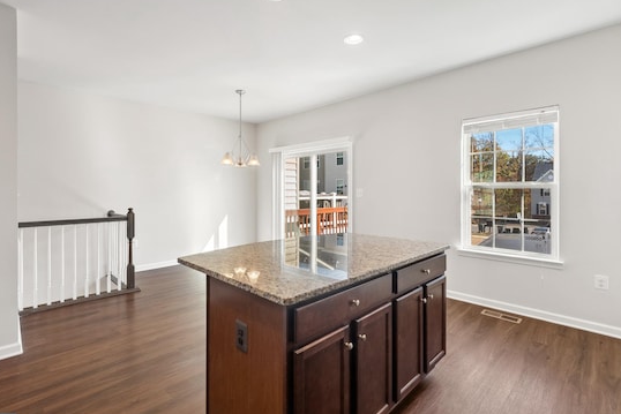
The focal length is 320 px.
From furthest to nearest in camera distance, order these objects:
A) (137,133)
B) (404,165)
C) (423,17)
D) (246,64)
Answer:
(137,133), (404,165), (246,64), (423,17)

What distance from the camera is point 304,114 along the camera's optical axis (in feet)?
17.9

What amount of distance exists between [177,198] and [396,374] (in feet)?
14.9

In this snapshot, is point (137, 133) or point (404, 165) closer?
point (404, 165)

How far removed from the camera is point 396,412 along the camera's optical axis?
190 centimetres

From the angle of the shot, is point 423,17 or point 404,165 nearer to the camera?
point 423,17

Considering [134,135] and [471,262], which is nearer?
[471,262]

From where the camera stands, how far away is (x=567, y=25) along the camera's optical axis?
265 cm

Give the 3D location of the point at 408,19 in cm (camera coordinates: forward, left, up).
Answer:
(252, -78, 150)

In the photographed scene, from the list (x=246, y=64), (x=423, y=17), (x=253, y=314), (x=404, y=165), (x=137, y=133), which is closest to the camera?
(x=253, y=314)

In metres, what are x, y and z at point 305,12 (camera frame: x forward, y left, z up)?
(2.40, 0.04, 1.50)

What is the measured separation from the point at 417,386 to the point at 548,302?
1869 mm

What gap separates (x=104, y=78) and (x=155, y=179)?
1.67 m

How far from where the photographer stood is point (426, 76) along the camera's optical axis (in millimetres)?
3788

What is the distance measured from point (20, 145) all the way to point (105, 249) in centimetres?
165

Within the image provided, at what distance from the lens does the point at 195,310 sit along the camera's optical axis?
3.39 meters

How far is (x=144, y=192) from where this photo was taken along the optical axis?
495 centimetres

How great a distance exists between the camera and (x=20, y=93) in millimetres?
3819

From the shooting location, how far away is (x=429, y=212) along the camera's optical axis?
3872mm

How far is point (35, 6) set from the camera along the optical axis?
7.51ft

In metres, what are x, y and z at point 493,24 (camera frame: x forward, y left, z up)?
(2.62, -1.51, 1.51)

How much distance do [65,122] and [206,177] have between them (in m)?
2.13

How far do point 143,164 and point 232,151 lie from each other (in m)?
1.62
